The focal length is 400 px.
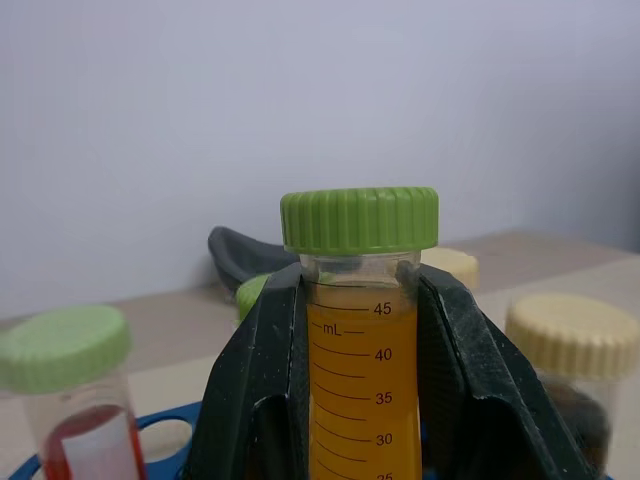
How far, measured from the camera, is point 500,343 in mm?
67

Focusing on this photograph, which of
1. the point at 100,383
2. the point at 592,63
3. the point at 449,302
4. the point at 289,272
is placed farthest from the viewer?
the point at 592,63

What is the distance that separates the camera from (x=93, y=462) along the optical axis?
13.4 centimetres

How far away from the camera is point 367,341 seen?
0.272 feet

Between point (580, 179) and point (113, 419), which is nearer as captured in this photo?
point (113, 419)

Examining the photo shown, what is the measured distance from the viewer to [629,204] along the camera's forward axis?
881mm

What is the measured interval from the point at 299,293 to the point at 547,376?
0.078 meters

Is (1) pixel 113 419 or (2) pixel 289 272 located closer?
(2) pixel 289 272

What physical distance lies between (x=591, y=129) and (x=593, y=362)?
888mm

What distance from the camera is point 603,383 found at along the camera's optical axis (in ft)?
0.372

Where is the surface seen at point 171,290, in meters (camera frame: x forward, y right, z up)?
(0.510, -0.191, -0.064)

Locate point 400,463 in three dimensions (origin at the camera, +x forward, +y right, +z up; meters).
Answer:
(0.090, 0.019, -0.051)

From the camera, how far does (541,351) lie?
108mm

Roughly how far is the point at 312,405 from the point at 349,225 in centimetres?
4.6

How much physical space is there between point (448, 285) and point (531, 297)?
5.9cm

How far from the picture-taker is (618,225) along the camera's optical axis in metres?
0.880

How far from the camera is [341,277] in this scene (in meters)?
0.082
